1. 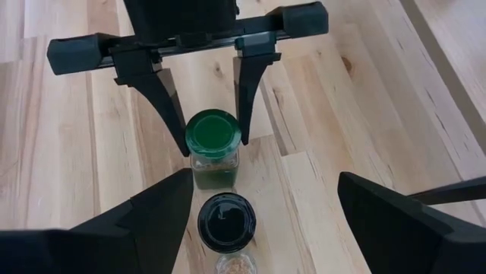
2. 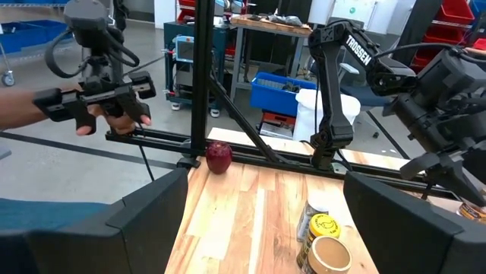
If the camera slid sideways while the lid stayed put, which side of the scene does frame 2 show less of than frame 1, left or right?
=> right
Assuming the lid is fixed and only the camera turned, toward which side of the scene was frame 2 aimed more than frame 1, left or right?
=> left
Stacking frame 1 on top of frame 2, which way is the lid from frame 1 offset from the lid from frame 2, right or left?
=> left
